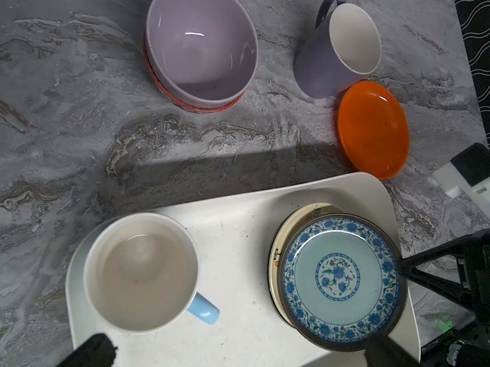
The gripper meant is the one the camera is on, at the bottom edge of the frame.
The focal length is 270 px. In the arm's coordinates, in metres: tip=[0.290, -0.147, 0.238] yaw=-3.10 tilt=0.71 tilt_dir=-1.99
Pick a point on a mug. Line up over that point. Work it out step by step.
Mug: at (141, 270)
Going straight down, the gripper lands at: (173, 284)
Offset right in the picture ≈ -0.026 m
Offset up in the picture ≈ 0.008 m
Picture right, in the arm's axes = (cos(yaw), sin(yaw)) = (cos(-3.10), sin(-3.10)) = (-0.999, -0.042)
Picture up, in the arm's axes = (-sin(yaw), cos(yaw)) = (0.042, -0.999)
Move = offset right × picture right + offset up × picture up = -0.026 × (-0.999, -0.042) + 0.008 × (0.042, -0.999) = (0.026, -0.007) m
Goal = tip + move = (0.290, -0.147) + (0.026, -0.007) = (0.316, -0.154) m
Length of the move = √(0.026² + (-0.007)²) = 0.027 m
Lined up already (within 0.02 m)? 0.027 ≥ 0.02, so no
